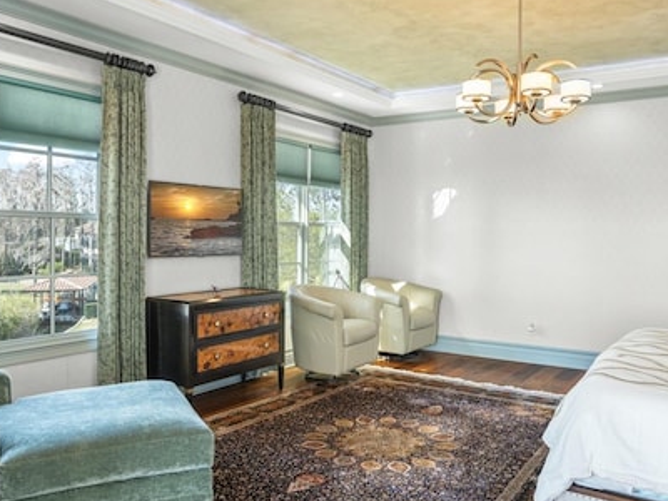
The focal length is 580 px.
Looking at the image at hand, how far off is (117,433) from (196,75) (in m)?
3.18

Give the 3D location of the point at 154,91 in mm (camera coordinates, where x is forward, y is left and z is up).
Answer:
(4470, 1377, 1230)

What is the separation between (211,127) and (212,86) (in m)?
0.36

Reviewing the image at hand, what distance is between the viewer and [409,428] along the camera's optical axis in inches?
156

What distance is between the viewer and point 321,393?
484cm

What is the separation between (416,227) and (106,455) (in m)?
4.87

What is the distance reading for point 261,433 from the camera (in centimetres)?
386

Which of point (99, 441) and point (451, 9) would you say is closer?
point (99, 441)

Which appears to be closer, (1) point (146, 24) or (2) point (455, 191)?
(1) point (146, 24)

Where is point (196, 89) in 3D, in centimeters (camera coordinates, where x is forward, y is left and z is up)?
(480, 114, 134)

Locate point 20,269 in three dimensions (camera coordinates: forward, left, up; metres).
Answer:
(3.81, 2.02, -0.12)

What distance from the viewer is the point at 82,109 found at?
13.3 feet

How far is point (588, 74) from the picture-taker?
206 inches

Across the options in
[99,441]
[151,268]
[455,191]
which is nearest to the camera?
[99,441]

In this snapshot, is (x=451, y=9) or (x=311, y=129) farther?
(x=311, y=129)

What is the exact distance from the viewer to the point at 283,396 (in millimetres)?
4732

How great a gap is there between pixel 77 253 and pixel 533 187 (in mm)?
4381

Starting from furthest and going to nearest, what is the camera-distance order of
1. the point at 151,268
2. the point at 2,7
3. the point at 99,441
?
the point at 151,268
the point at 2,7
the point at 99,441

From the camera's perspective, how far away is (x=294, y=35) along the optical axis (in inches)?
176

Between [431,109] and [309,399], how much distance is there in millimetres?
3573

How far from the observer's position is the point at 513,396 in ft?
15.5

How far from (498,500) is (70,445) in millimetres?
1999

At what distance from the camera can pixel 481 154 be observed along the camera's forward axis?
249 inches
